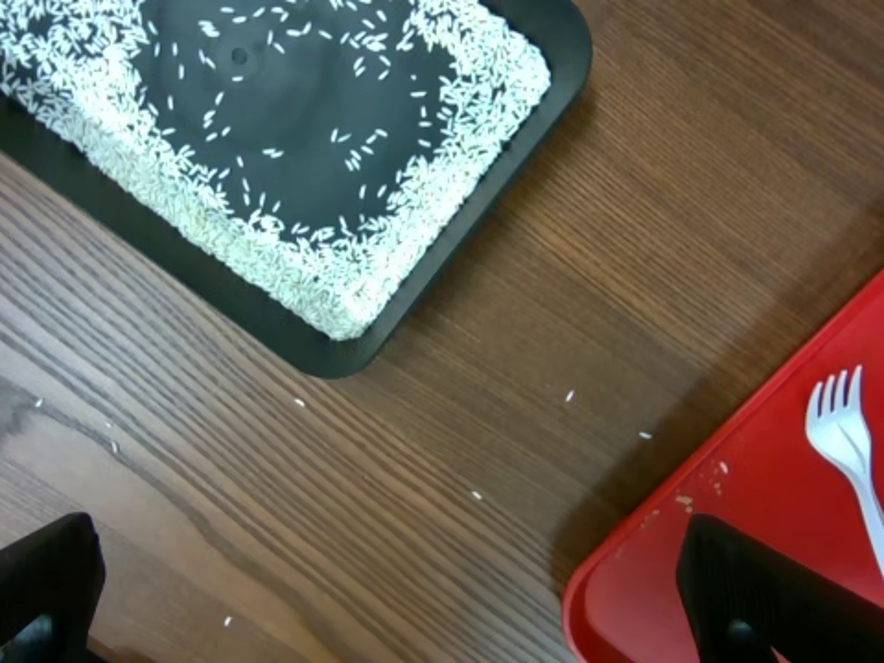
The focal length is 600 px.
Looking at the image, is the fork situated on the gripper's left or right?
right
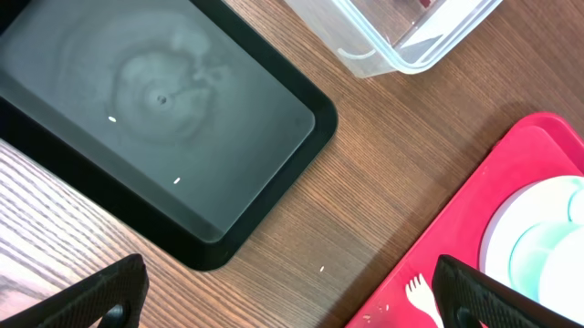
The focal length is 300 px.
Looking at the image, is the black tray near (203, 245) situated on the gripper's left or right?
left
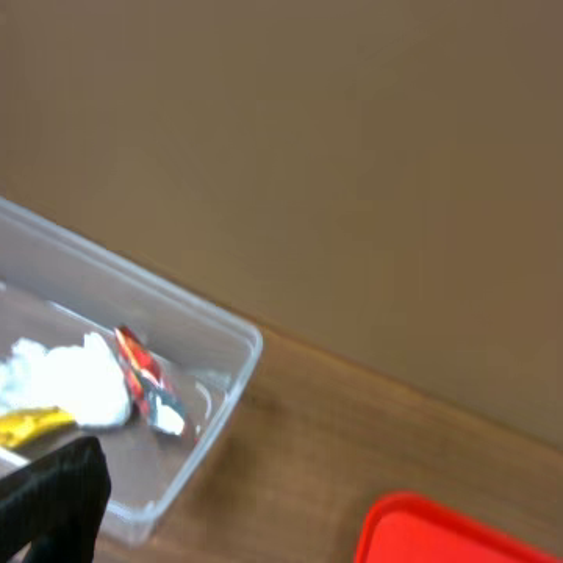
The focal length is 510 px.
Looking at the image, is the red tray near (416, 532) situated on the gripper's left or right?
right
